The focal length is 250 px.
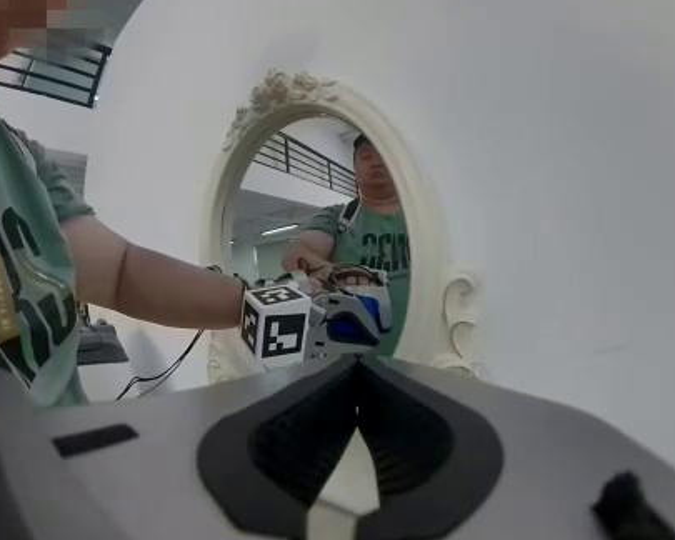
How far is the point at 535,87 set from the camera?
22.8cm

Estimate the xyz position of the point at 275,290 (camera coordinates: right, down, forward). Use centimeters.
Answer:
(-7.7, 2.7, 31.6)

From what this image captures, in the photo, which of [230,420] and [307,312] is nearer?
[230,420]

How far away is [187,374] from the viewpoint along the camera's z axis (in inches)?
28.49

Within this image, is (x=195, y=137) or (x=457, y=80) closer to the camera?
(x=457, y=80)

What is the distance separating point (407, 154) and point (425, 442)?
345 millimetres

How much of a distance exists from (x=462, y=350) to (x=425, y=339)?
5.4 centimetres

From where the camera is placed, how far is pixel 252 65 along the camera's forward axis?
1.541 feet

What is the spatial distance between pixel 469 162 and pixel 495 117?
0.076m

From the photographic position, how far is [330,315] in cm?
34.5

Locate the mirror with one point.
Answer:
(320, 197)

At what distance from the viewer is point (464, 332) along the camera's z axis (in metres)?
0.321

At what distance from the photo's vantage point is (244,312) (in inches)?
12.02

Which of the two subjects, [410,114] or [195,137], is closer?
[410,114]

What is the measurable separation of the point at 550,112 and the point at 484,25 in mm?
180

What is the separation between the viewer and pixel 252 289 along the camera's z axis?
1.061ft

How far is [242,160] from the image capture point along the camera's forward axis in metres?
0.526

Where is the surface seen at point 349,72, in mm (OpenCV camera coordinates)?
(16, -336, 350)
